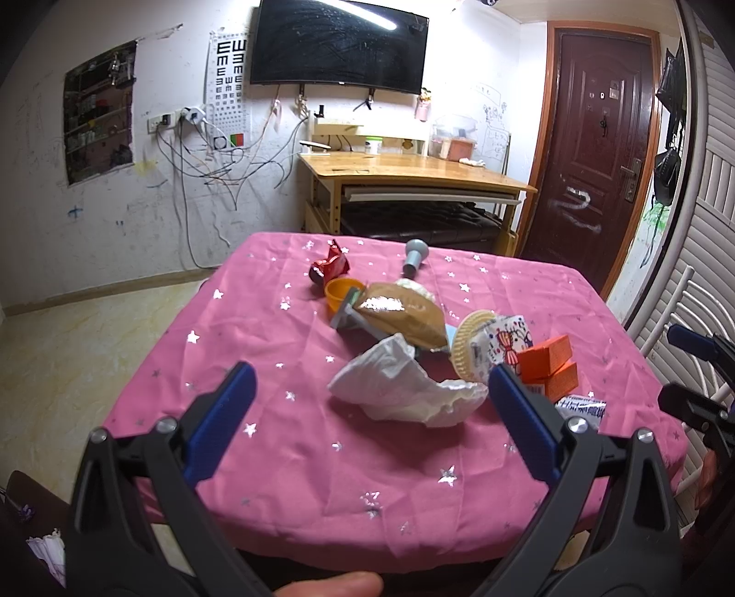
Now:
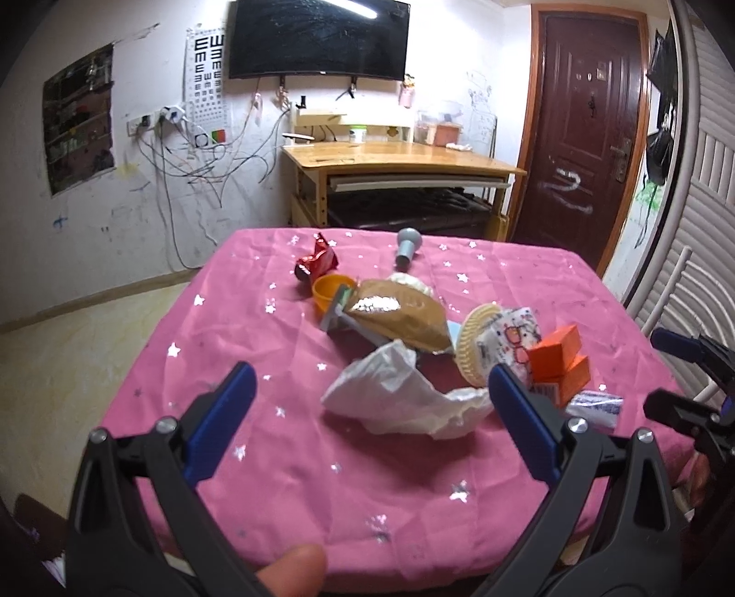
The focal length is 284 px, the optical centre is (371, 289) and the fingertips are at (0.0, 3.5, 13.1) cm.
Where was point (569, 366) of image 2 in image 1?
[556, 370]
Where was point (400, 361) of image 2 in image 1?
[400, 352]
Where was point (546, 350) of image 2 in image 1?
[534, 353]
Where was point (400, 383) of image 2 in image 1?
[398, 371]
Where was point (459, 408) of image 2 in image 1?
[450, 398]
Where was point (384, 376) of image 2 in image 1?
[385, 364]
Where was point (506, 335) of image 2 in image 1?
[498, 338]
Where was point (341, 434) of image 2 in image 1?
[343, 419]
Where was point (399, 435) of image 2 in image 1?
[396, 422]
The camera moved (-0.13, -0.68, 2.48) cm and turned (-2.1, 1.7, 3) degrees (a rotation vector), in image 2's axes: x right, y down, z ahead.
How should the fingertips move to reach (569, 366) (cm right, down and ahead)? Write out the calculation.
Match in image 1: (556, 370)
Lens distortion: too large to triangulate
Depth by eye ≈ 16.6 cm
Right of the camera ≈ 14.5 cm
Down from the camera ≈ 5.6 cm
Offset = (right, down, depth) - fingertips = (14.5, 5.6, 16.6) - (0.0, 3.5, 13.1) = (14.5, 2.1, 3.5) cm
Between the fingers? no
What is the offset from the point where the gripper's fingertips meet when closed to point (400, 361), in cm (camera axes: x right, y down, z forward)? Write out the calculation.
Match in image 1: (400, 352)
Lens distortion: small
Corrected for the turn = (400, 352) rotated by (2.1, -1.7, -3) degrees = (394, 340)
Disparity in y = 340 - 361 = -21 px
Pixels from centre = 340 - 289 = 51 px
Depth = (focal length × move down - pixels from centre × move ahead) / disparity = (284 × (-0.68) - 51 × 2.48) / (-21) = (-193.12 - 126.48) / (-21) = -319.6 / (-21) = 15.2 cm
Right of the camera = (x - centre x) × depth / focal length = (400 - 371) × 15.2 / 284 = 1.6 cm
Down from the camera = (y - centre y) × depth / focal length = (361 - 289) × 15.2 / 284 = 3.9 cm
Offset = (right, down, depth) - fingertips = (1.6, 3.9, 15.2) - (0.0, 3.5, 13.1) = (1.6, 0.4, 2.1) cm
Between the fingers? no
